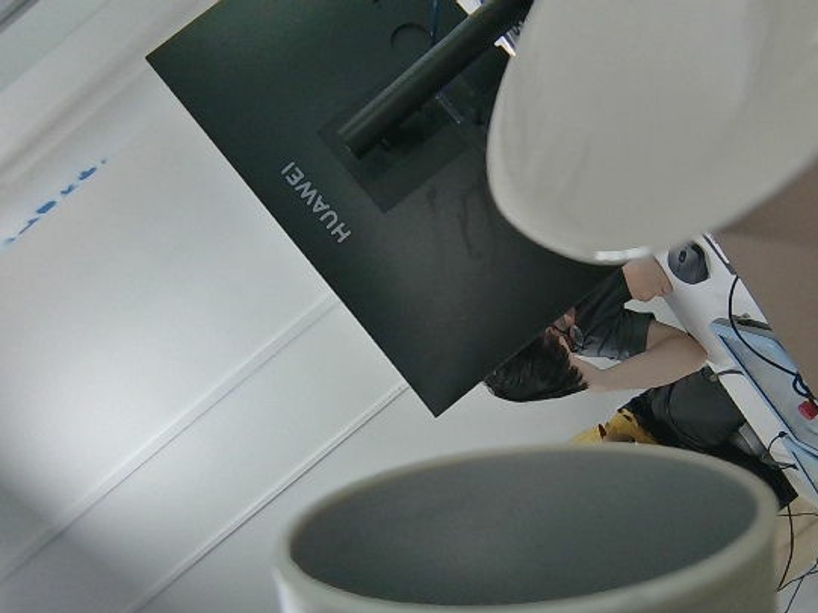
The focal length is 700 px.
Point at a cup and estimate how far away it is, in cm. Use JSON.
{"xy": [546, 586], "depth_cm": 15.3}
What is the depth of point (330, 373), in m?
2.642
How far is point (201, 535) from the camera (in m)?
2.688
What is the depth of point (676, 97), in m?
0.096
